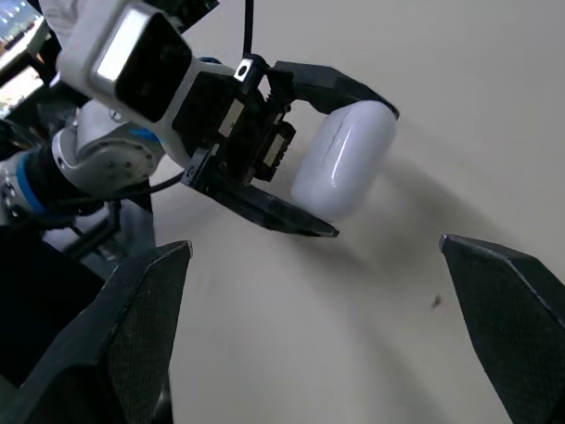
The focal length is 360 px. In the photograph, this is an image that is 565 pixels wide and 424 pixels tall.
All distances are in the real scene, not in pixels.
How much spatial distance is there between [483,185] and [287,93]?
123 mm

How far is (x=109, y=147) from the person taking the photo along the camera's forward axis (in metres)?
0.26

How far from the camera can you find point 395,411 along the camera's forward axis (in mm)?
160

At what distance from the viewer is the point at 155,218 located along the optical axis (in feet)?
1.20

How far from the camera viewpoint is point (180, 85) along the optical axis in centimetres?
18.1

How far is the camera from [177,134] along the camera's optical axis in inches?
7.67

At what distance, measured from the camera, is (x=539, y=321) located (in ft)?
0.21

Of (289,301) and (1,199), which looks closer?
(289,301)

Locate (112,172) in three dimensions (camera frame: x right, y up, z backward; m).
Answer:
(-0.132, 0.031, -0.283)

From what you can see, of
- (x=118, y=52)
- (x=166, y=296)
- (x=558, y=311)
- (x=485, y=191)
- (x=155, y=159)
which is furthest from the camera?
(x=155, y=159)

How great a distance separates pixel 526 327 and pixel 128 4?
6.79 inches

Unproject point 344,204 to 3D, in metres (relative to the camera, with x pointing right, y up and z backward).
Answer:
(0.026, 0.003, -0.150)

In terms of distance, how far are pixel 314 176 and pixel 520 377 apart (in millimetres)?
105

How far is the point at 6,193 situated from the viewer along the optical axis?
0.990ft

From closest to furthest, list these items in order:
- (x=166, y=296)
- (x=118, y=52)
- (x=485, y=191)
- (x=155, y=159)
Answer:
(x=166, y=296) < (x=118, y=52) < (x=485, y=191) < (x=155, y=159)

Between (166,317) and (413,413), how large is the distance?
12.8 cm

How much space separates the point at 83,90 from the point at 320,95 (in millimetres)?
108

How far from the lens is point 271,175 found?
8.78 inches

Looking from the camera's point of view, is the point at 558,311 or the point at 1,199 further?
the point at 1,199

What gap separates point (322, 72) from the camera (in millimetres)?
182

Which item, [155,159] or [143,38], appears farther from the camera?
[155,159]

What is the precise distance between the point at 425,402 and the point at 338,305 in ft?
0.22

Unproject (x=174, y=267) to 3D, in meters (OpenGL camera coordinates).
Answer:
(-0.026, -0.014, -0.090)
